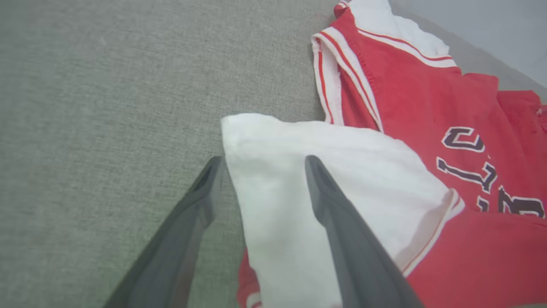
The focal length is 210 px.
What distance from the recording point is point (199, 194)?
7.8 cm

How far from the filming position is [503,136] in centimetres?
21.9

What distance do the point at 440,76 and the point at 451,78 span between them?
0.042 feet

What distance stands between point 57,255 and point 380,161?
0.187 metres

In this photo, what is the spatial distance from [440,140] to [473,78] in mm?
102

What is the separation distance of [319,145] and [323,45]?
0.106 m

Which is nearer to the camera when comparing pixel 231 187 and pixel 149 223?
pixel 149 223

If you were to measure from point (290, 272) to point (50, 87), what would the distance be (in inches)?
7.01

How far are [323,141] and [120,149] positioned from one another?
0.122 m

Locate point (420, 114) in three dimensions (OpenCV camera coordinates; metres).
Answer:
(0.137, -0.029, 0.190)

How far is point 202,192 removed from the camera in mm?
80

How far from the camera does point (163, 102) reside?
0.135m

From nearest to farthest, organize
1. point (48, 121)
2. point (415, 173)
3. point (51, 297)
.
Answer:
point (51, 297) → point (48, 121) → point (415, 173)

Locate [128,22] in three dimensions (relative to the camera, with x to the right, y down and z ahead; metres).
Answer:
(-0.107, -0.092, 0.152)

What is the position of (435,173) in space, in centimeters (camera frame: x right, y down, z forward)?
(13.8, 2.3, 17.4)

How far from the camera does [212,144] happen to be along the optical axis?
0.134 m

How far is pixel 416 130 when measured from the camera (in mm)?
183

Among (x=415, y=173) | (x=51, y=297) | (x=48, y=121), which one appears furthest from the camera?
(x=415, y=173)

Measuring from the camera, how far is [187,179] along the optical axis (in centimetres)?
12.3

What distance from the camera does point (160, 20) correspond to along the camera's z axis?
0.161m

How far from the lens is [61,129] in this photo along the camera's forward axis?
113 millimetres

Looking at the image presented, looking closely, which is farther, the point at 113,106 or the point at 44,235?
the point at 113,106
